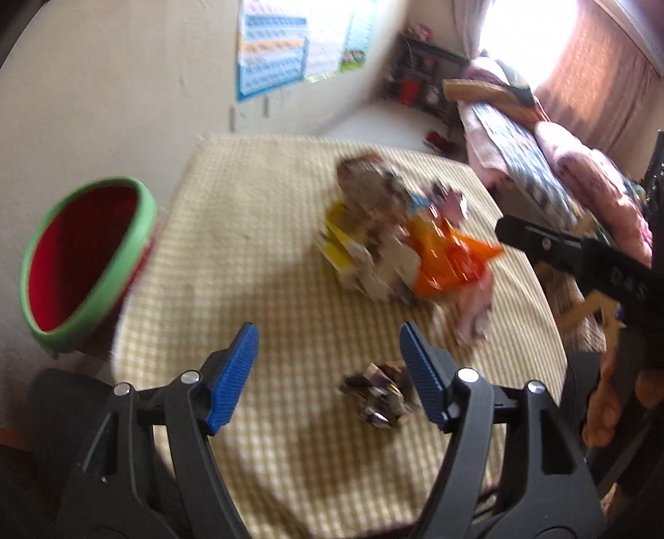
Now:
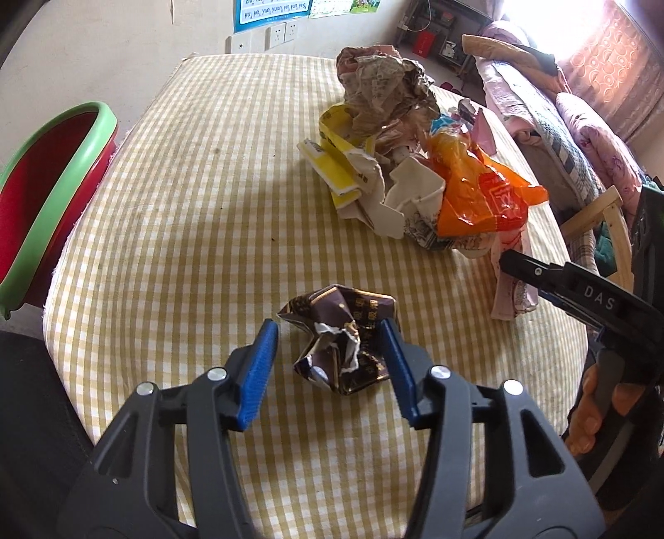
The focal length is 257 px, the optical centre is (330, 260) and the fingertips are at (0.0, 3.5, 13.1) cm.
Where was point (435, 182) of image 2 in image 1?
[411, 257]
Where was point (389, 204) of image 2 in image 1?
[378, 277]
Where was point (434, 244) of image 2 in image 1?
[413, 300]
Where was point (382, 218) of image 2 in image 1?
[373, 287]
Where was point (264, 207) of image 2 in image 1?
[288, 282]
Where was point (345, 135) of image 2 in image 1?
[343, 226]
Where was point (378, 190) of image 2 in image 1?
[369, 269]
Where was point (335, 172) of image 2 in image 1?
[337, 256]
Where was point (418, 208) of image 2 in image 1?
[400, 275]
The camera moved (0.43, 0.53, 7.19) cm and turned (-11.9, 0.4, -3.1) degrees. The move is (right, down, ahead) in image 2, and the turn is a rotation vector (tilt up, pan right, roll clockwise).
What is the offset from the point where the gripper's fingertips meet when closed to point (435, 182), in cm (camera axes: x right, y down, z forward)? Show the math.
Match in image 1: (411, 257)
Lens distortion: too large to triangulate
Depth ≈ 15.4 cm
Right of the camera ≈ 6.9 cm
Down from the camera ≈ -5.2 cm
From the fingertips = (right, down, depth) - fingertips = (6.9, -5.2, 15.4) - (0.0, 3.5, 13.1) = (6.9, -8.7, 2.3) cm
Between the fingers? no
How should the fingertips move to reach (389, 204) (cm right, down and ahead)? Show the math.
Match in image 1: (378, 277)
Lens distortion: too large to triangulate
Depth ≈ 16.7 cm
Right of the camera ≈ 4.0 cm
Down from the camera ≈ -3.8 cm
From the fingertips = (right, down, depth) - fingertips = (4.0, -3.8, 16.7) - (0.0, 3.5, 13.1) = (4.0, -7.3, 3.6) cm
Between the fingers? no
